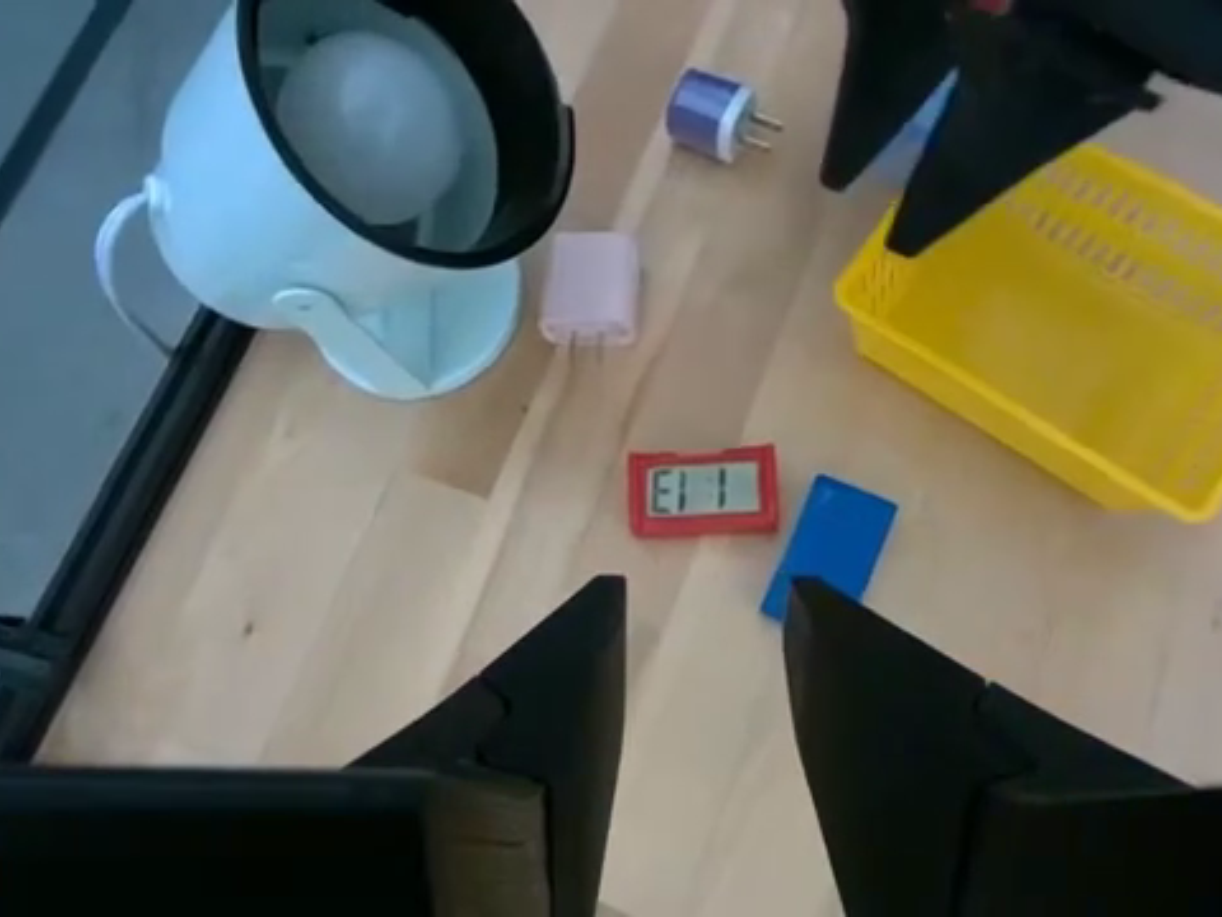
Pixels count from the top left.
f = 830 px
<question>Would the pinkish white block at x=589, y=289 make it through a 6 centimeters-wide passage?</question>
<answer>Yes.</answer>
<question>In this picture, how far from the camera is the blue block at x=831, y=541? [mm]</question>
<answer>331 millimeters.</answer>
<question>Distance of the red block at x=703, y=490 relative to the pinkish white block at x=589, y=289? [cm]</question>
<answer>10.2 centimeters.</answer>
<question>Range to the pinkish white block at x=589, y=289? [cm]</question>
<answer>36.3 centimeters.</answer>
